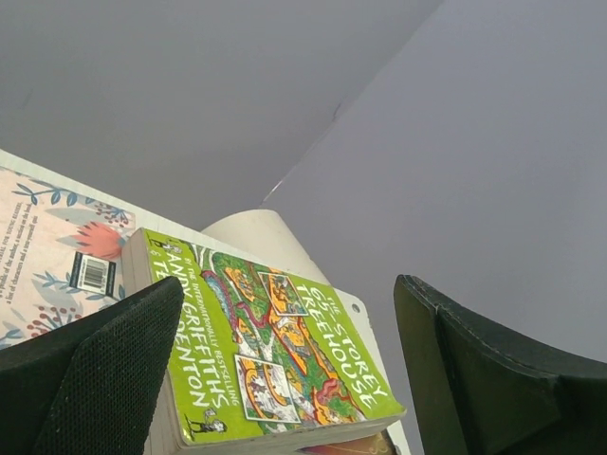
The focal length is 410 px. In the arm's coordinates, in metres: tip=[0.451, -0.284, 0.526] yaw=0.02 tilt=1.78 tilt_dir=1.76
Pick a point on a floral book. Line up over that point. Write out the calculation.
Floral book: at (11, 242)
Spot straight below the gripper: (173, 393)
Offset right in the picture ≈ -0.097 m
Offset up in the picture ≈ 0.061 m
Picture right, in the arm's axes = (cos(yaw), sin(yaw)) = (cos(0.02), sin(0.02)) = (1.000, 0.020)
Picture up, in the arm's axes = (-sin(yaw), cos(yaw)) = (-0.020, 1.000)
Move = offset right × picture right + offset up × picture up = -0.097 × (1.000, 0.020) + 0.061 × (-0.020, 1.000) = (-0.098, 0.059) m
New position = tip + move = (0.451, -0.284) + (-0.098, 0.059) = (0.353, -0.225) m
Distance to move = √((-0.098)² + 0.059²) = 0.114 m
Lined up before the move (within 0.02 m)? 0.114 ≥ 0.02, so no
